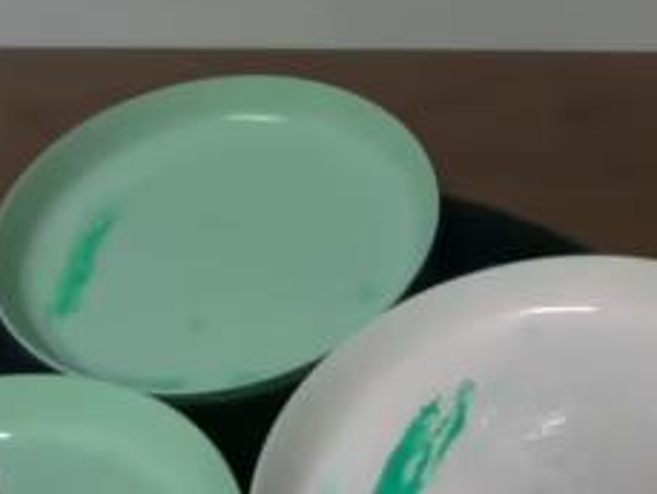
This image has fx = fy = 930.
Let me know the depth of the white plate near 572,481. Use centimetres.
28.8 cm
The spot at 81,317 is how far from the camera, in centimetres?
38.5 cm
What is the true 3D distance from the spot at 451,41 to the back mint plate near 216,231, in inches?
10.3 in
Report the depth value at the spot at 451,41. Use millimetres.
601 mm
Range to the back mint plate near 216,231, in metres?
0.414 m
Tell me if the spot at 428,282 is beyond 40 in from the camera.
No
